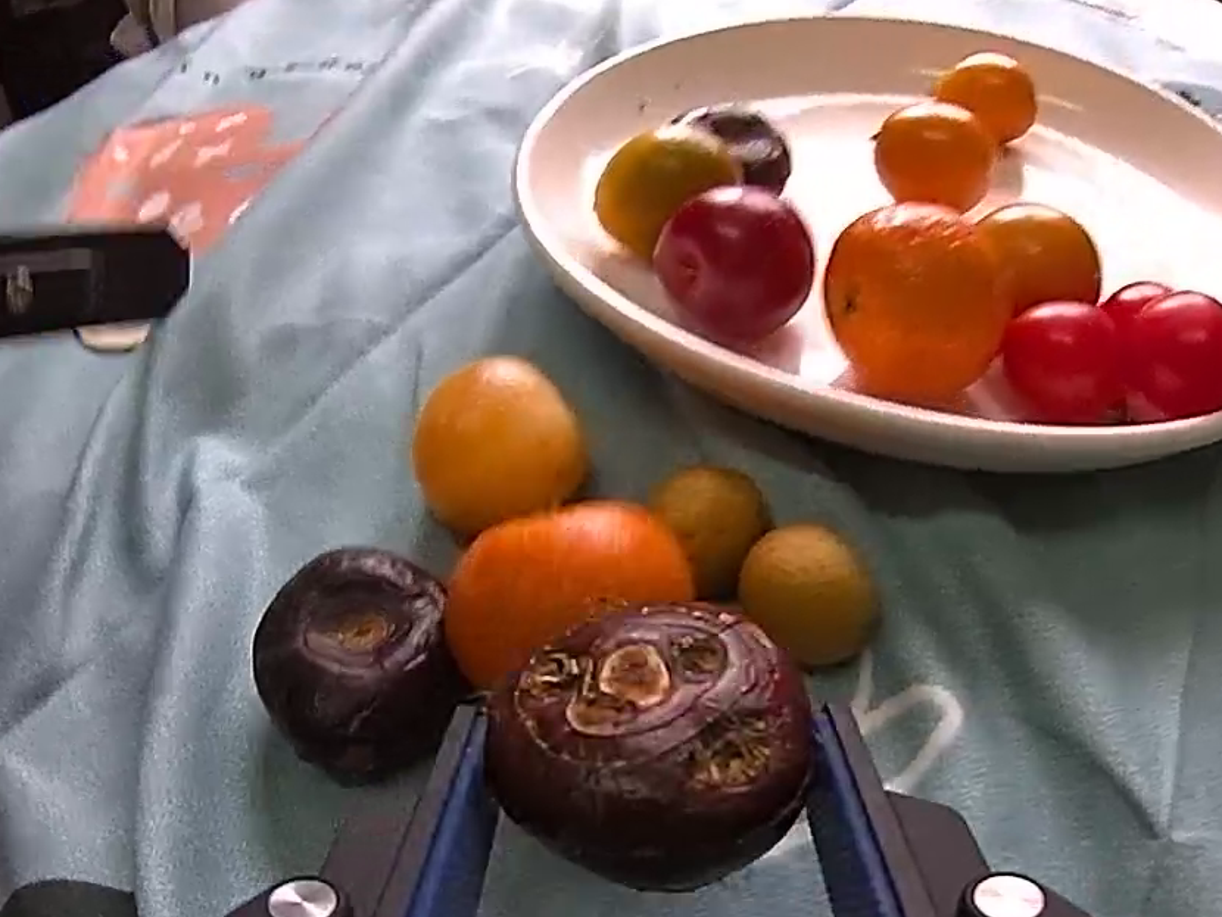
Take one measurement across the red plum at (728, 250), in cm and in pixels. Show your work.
Physical size ≈ 3.9 cm
Edge pixels: (688, 200), (786, 324)
Apparent size = sqrt((786 - 688)^2 + (324 - 200)^2) = 158 px
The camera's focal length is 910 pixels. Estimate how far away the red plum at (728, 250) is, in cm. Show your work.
Distance from the camera = focal length * physical size / apparent size = 910 * 3.9 / 158 = 22.5 cm
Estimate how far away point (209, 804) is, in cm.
15.3
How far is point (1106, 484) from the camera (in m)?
0.194
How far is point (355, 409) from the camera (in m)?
0.230
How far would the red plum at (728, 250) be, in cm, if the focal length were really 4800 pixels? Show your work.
Distance from the camera = focal length * physical size / apparent size = 4800 * 3.9 / 158 = 118.5 cm
